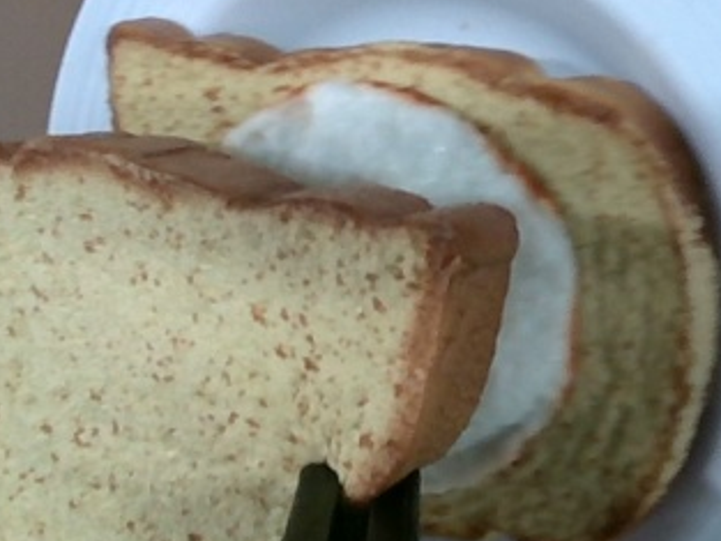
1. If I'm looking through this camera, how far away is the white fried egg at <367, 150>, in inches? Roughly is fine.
7
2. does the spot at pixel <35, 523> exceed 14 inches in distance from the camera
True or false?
false
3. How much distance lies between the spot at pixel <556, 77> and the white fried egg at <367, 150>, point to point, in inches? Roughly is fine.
2
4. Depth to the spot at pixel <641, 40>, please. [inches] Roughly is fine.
6
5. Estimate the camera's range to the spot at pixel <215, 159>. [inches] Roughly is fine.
7
